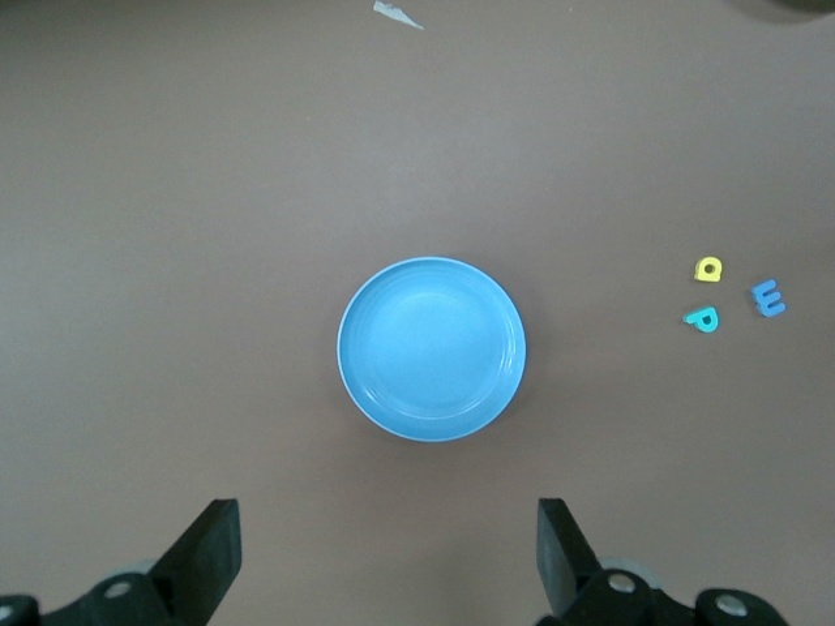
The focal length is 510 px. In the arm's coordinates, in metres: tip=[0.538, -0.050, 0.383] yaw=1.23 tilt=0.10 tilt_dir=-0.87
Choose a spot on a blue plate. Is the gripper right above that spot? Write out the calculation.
Blue plate: pixel (431, 344)
Going straight down, the gripper lands at: (429, 315)
Gap right in the picture ~ 0.002 m
Gap up in the picture ~ -0.032 m
Picture right, in the arm's axes = (cos(yaw), sin(yaw)) = (cos(1.23), sin(1.23)) = (0.334, 0.942)
Picture up, in the arm's axes = (-sin(yaw), cos(yaw)) = (-0.942, 0.334)
Move = gap right * picture right + gap up * picture up = 0.002 * (0.334, 0.942) + (-0.032) * (-0.942, 0.334) = (0.031, -0.009) m
Target = tip + move = (0.538, -0.050) + (0.031, -0.009) = (0.569, -0.059) m
Length of the move = sqrt(0.031**2 + (-0.009)**2) = 0.032 m
Lined up (within 0.02 m)? 0.032 >= 0.02, so no
